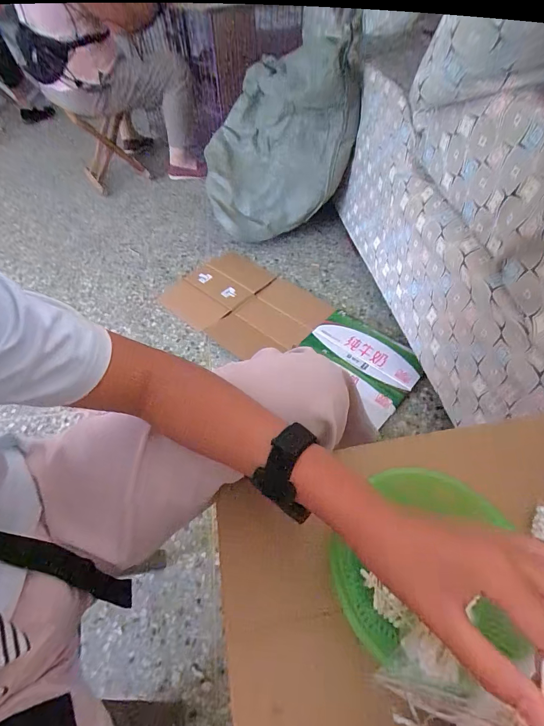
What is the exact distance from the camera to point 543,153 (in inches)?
19.45

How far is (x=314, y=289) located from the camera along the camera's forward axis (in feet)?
4.25

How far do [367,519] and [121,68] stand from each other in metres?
1.96

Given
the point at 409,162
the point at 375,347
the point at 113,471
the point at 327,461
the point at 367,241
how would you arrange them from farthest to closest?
the point at 367,241 > the point at 375,347 > the point at 409,162 > the point at 113,471 > the point at 327,461

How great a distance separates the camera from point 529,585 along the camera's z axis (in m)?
0.20

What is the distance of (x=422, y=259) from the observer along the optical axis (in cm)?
86.5

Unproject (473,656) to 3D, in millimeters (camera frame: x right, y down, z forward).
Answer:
(110, 160, 191)

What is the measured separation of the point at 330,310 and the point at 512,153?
70.4 cm

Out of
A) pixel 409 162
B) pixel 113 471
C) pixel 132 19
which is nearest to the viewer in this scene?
pixel 113 471

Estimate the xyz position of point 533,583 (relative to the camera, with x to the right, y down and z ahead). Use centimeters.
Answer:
(14.7, 12.4, 19.6)

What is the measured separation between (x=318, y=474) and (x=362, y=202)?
3.912ft

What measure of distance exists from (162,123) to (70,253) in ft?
2.93

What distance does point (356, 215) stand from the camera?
133.6 centimetres

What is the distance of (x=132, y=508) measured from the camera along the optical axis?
0.38 metres

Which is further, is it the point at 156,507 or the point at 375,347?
the point at 375,347

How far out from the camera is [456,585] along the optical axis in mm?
207

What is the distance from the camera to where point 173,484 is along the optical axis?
0.38m

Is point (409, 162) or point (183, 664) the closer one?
point (183, 664)

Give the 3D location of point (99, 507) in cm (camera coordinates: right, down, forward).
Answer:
(-18.3, 15.3, 37.0)

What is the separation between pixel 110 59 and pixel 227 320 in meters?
1.14

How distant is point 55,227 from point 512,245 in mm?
1710

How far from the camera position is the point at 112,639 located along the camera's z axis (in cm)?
65.4
